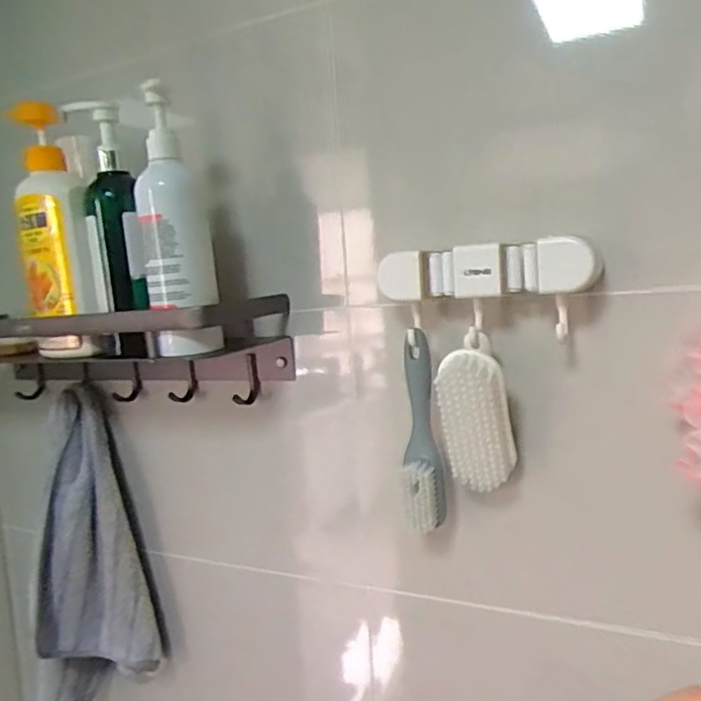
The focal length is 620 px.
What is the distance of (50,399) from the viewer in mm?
829

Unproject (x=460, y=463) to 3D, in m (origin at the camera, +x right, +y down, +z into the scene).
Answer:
(0.097, 0.100, 0.546)

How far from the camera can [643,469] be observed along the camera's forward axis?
55.3 centimetres

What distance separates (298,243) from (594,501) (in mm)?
391

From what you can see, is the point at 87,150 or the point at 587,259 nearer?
the point at 587,259

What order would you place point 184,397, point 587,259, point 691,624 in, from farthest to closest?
point 184,397, point 691,624, point 587,259

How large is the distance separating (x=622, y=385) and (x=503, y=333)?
0.111 m

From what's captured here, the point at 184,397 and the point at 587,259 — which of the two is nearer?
the point at 587,259

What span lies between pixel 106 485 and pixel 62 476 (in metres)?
0.058

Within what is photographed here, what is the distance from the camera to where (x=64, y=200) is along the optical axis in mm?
624

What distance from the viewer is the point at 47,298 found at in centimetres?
62.5

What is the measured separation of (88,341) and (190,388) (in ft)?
0.448

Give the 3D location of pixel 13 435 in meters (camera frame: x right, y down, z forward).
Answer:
(-0.449, 0.113, 0.826)

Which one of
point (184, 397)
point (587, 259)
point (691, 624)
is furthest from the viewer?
point (184, 397)

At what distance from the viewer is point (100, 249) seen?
23.41 inches

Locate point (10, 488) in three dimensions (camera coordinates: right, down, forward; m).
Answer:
(-0.474, 0.193, 0.863)

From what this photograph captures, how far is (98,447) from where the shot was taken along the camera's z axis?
750 millimetres

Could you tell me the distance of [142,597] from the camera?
75.5 cm

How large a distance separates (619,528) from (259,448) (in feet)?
1.372

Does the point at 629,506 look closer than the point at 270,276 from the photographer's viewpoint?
Yes

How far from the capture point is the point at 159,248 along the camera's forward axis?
56.9 cm

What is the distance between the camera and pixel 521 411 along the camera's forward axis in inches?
22.51

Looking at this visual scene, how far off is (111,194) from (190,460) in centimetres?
33.8
